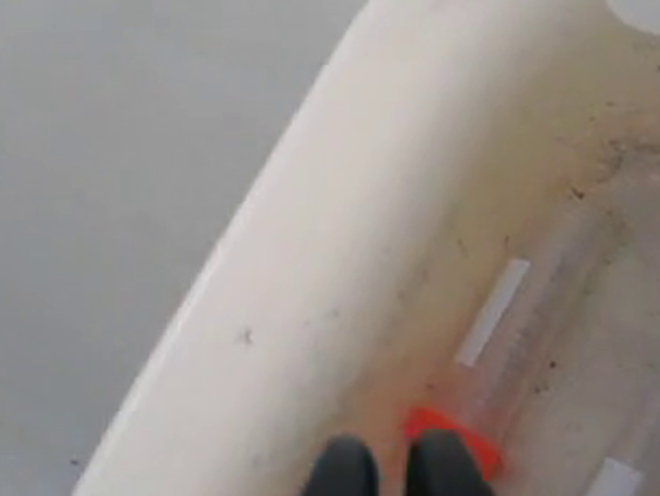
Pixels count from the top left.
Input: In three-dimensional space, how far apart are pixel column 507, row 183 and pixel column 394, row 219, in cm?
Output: 5.4 cm
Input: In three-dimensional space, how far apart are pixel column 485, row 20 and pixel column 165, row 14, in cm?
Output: 31.5 cm
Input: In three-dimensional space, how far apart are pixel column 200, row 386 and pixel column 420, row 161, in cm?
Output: 9.9 cm
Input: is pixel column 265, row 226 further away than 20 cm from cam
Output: Yep
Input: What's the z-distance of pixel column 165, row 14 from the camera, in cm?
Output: 58.9 cm
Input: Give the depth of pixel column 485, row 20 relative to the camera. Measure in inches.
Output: 12.3 in
